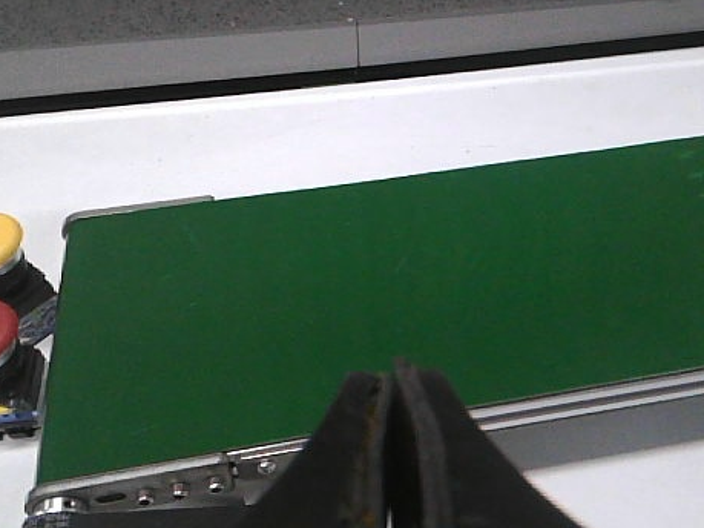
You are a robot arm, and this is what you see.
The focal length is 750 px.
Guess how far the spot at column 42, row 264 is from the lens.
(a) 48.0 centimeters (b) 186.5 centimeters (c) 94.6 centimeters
a
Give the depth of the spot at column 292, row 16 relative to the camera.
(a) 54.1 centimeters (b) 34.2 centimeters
a
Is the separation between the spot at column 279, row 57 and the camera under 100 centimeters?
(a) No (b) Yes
b
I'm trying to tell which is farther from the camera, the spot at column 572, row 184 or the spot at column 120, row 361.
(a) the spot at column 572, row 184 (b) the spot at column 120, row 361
a
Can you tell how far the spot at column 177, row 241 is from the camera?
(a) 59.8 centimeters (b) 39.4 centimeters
b
